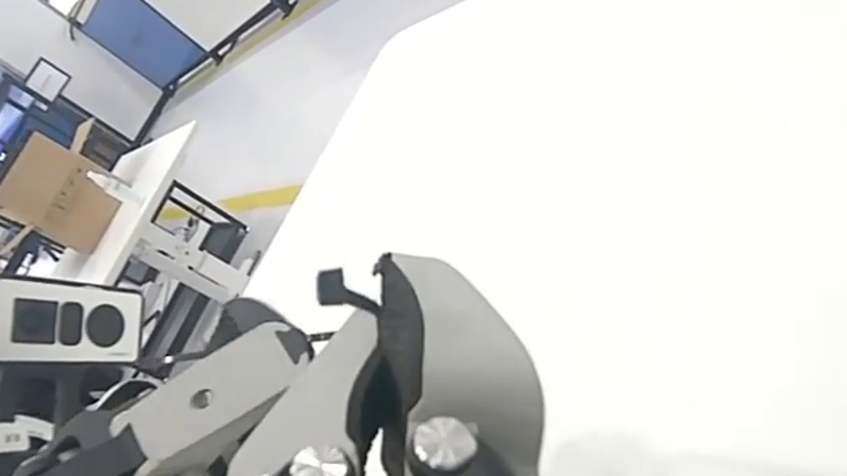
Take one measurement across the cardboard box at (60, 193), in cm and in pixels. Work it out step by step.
Physical size ≈ 22.4 cm
Endpoints: (38, 230), (83, 157)
Apparent size = √((83 − 38)² + (230 − 157)²) = 86 px
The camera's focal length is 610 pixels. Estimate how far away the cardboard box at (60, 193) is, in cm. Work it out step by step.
Depth = focal length × physical size ÷ apparent size = 610 × 22.4 ÷ 86 = 158.9 cm
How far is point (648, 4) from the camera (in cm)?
39.7
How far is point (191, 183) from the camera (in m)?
3.493
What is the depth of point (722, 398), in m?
0.244
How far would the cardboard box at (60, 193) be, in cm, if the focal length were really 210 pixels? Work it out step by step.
Depth = focal length × physical size ÷ apparent size = 210 × 22.4 ÷ 86 = 54.7 cm
